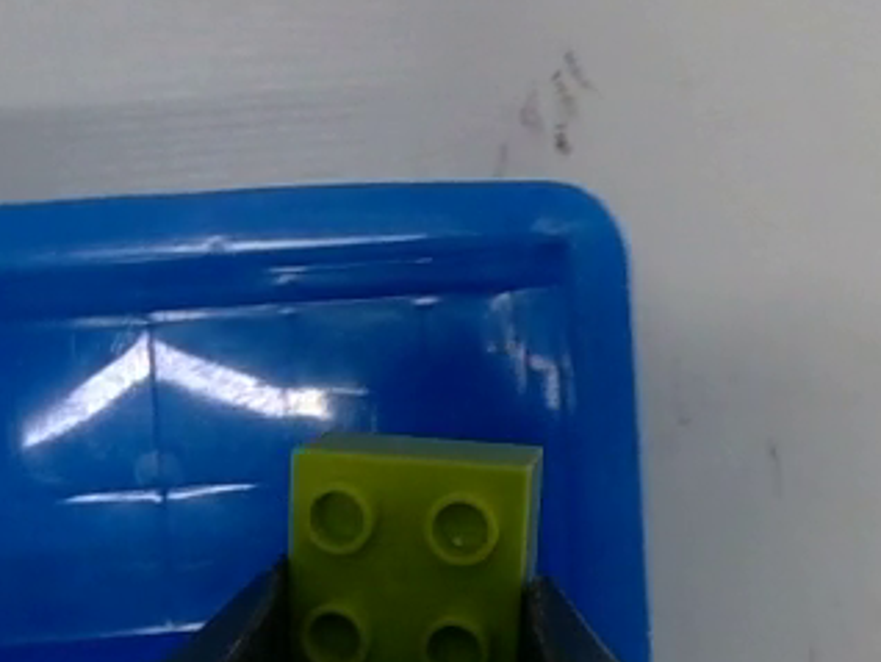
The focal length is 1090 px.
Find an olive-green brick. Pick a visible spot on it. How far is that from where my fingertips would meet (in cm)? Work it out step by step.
Where the fingertips would meet: pixel (407, 590), depth: about 14.9 cm
Olive-green brick: pixel (419, 563), depth: about 13.4 cm
Ahead = object depth - fingertip depth = 13.4 - 14.9 = -1.5 cm
Right of the fingertips: about 0.2 cm
Down from the fingertips: about -0.5 cm
Straight-line distance = sqrt(ahead^2 + right^2 + down^2) = sqrt((-1.5)^2 + 0.2^2 + (-0.5)^2) = 1.6 cm
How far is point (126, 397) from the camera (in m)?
0.26
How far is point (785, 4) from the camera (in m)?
0.27
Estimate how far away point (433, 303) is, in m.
0.27
